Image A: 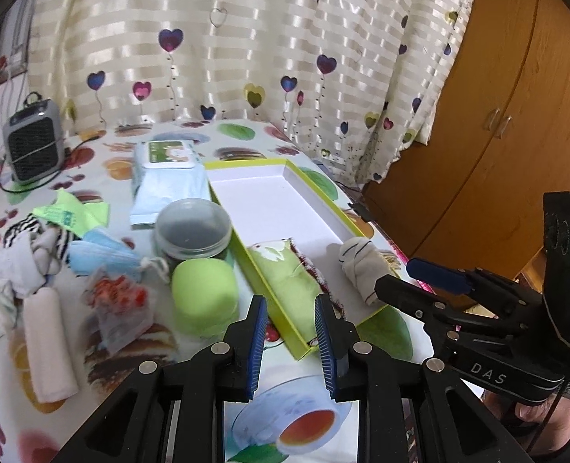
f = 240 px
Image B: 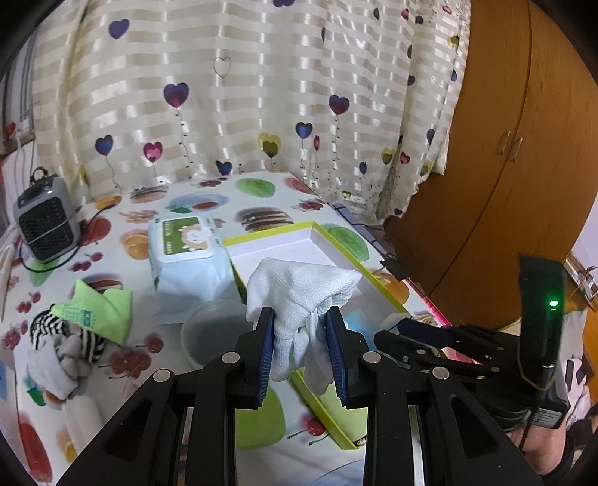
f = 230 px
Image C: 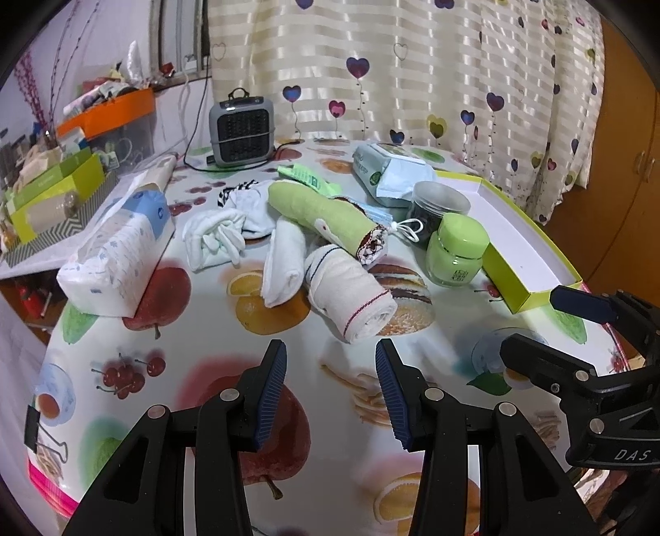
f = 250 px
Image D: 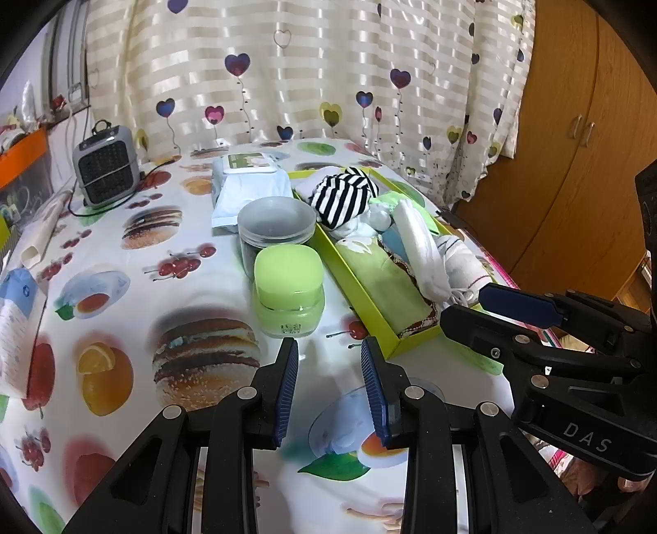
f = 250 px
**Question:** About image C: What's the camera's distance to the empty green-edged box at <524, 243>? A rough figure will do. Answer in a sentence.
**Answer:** The range from the camera to the empty green-edged box at <524, 243> is 31 centimetres.

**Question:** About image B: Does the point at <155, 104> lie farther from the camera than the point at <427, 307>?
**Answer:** Yes

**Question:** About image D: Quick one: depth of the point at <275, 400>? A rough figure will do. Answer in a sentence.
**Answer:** From where the picture was taken, the point at <275, 400> is about 8 centimetres away.

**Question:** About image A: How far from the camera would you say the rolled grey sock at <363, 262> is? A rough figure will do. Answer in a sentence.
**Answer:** The range from the camera to the rolled grey sock at <363, 262> is 25 centimetres.

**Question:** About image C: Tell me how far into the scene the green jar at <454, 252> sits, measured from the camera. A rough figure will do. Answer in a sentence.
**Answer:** Measured from the camera, the green jar at <454, 252> is 21 centimetres away.

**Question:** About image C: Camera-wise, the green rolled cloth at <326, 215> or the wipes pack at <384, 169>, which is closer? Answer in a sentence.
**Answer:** Between the wipes pack at <384, 169> and the green rolled cloth at <326, 215>, the nearer to the camera turns out to be the green rolled cloth.

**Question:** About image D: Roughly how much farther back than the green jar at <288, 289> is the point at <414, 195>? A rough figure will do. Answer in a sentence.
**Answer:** The point at <414, 195> is more remote from the camera than the green jar at <288, 289> by 25 centimetres.

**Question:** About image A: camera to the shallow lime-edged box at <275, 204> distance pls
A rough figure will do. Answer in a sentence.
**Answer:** From where the picture was taken, the shallow lime-edged box at <275, 204> is about 35 centimetres away.

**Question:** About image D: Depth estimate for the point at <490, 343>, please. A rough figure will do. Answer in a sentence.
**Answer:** Along the camera's viewing axis, the point at <490, 343> is 9 centimetres out.

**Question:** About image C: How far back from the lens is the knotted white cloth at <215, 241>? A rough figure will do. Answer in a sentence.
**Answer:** The z-distance from the camera to the knotted white cloth at <215, 241> is 22 centimetres.

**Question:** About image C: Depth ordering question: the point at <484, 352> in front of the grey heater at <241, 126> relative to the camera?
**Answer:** Yes

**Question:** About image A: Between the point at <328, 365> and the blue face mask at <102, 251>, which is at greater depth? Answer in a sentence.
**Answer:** Comparing the blue face mask at <102, 251> and the point at <328, 365>, the more distant object is the blue face mask at <102, 251>.

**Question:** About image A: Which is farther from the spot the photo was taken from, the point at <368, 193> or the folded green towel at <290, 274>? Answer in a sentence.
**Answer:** Of the two, the point at <368, 193> and the folded green towel at <290, 274>, the farther is the point at <368, 193>.

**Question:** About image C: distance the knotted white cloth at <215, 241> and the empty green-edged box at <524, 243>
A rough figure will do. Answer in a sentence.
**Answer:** The distance from the knotted white cloth at <215, 241> to the empty green-edged box at <524, 243> is 43 centimetres.

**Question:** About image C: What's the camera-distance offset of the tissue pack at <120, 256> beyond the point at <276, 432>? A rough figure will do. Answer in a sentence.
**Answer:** Relative to the point at <276, 432>, the tissue pack at <120, 256> is further back by 3 centimetres.

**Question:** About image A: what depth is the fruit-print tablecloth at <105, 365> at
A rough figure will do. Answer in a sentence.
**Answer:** The camera is separated from the fruit-print tablecloth at <105, 365> by 14 centimetres.

